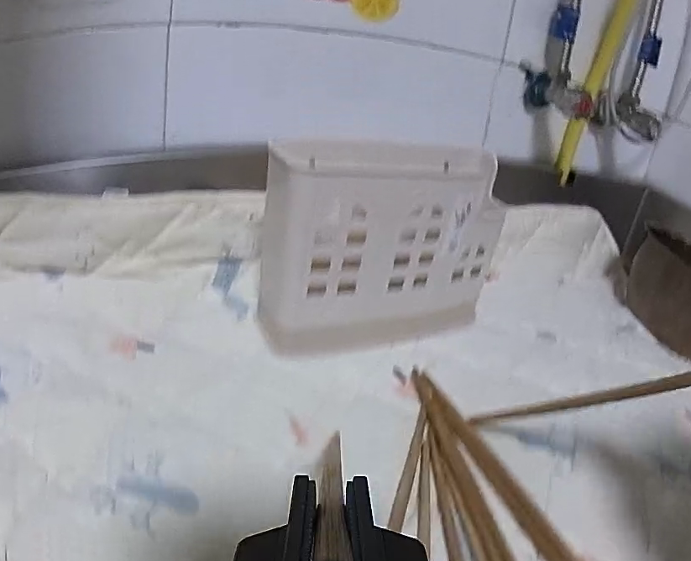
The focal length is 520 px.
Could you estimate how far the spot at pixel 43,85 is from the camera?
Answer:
around 14 in
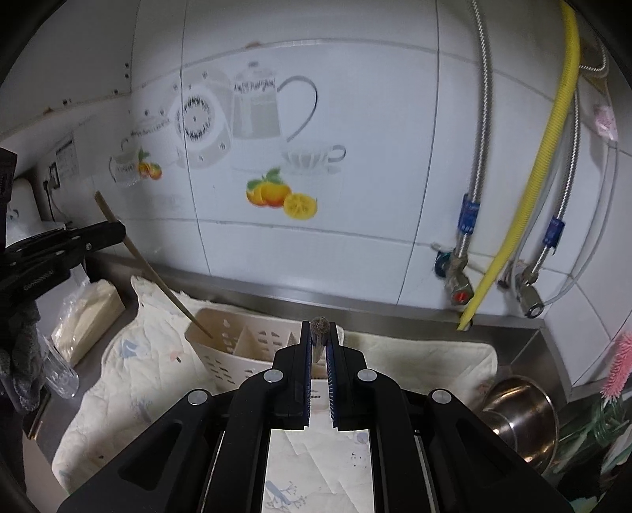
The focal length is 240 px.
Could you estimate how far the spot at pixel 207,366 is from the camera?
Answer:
around 12 in
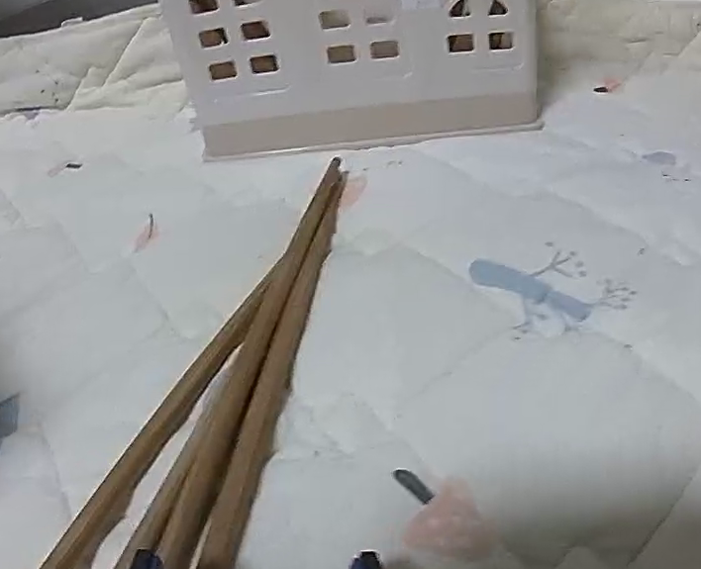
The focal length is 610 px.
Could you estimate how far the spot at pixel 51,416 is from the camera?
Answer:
around 7 in
